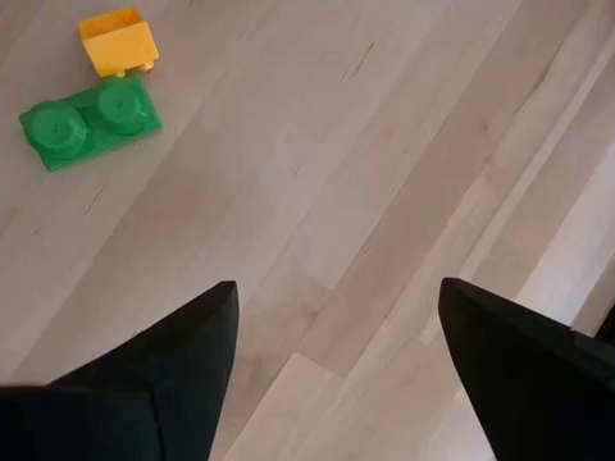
A stop to keep the green brick near column 82, row 126 from being dragged toward the gripper should go on which side of the green brick near column 82, row 126, left or right, in the camera's view?
right
To tow the green brick near column 82, row 126 toward the nearer side edge of the picture, do you pull it right?
no
